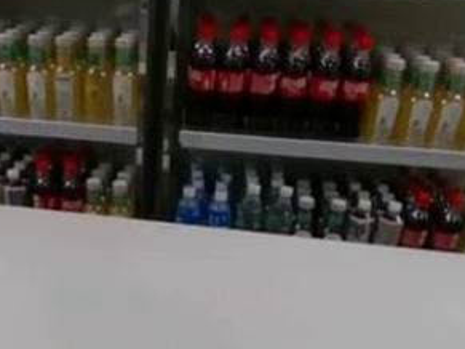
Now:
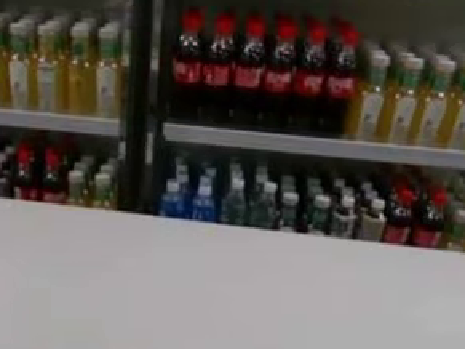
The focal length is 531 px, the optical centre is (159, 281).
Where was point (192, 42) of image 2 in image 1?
[207, 50]
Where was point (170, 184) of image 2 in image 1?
[186, 190]
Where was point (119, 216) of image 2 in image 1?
[134, 223]
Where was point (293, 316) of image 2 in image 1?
[315, 321]
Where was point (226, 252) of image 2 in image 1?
[247, 258]
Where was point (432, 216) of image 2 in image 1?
[449, 219]
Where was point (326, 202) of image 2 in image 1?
[342, 206]
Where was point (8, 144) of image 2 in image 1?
[27, 153]
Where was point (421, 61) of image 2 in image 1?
[436, 64]
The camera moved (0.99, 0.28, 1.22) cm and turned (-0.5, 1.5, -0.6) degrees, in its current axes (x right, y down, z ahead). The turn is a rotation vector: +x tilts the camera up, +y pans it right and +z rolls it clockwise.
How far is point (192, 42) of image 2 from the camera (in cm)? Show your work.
In image 1: (207, 50)
Lens distortion: small
With the camera's turn undone = (207, 50) rotated by (0.5, -1.5, 0.6) degrees = (196, 45)
Parallax in x = 196 - 192 = 4 px, too small to triangulate
Estimated depth ≈ 120.5 cm
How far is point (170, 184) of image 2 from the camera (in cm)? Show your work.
In image 1: (186, 190)
Lens distortion: small
With the camera's turn undone = (186, 190) rotated by (0.5, -1.5, 0.6) degrees = (173, 186)
Parallax in x = 173 - 170 = 3 px, too small to triangulate
Estimated depth ≈ 136.9 cm
